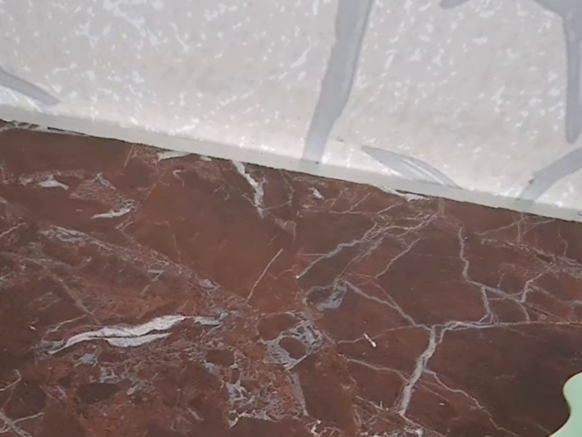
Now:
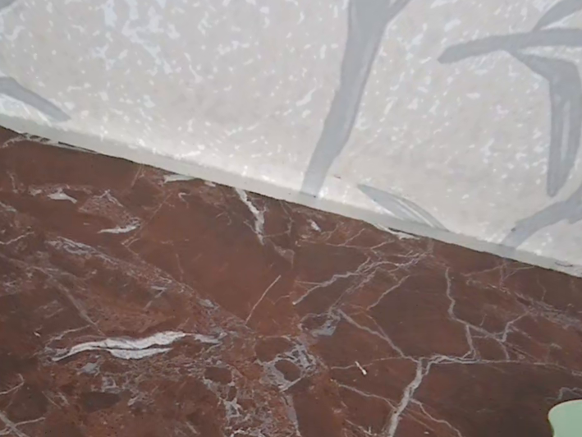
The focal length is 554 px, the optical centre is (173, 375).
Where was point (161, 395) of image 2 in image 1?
[161, 382]
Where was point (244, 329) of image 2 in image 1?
[245, 308]
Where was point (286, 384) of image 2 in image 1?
[291, 362]
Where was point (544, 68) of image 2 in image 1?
[556, 3]
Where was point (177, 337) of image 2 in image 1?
[176, 320]
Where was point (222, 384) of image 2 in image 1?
[224, 366]
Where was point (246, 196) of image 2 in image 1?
[244, 168]
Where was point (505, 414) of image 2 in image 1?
[526, 379]
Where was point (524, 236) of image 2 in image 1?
[543, 187]
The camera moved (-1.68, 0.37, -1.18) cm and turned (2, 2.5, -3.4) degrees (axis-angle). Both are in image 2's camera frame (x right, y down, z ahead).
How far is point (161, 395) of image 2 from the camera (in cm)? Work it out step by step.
Same point in image 1: (161, 382)
Lens distortion: small
Corrected for the turn = (161, 382) rotated by (-2, -2.5, 3.4) degrees = (136, 400)
Parallax in x = 136 - 161 = -25 px
Pixels from centre = 136 - 173 = -37 px
Depth = (focal length * move right - pixels from centre * move ahead) / parallax = (554 * (-1.68) - (-37) * (-1.18)) / (-25) = (-930.72 - 43.66) / (-25) = -974.38 / (-25) = 39.0 cm
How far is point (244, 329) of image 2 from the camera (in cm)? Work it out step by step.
Same point in image 1: (245, 308)
Lens distortion: small
Corrected for the turn = (245, 308) rotated by (-2, -2.5, 3.4) degrees = (224, 331)
Parallax in x = 224 - 244 = -20 px
Pixels from centre = 224 - 173 = 51 px
Depth = (focal length * move right - pixels from centre * move ahead) / parallax = (554 * (-1.68) - 51 * (-1.18)) / (-20) = (-930.72 - (-60.18)) / (-20) = -870.54 / (-20) = 43.5 cm
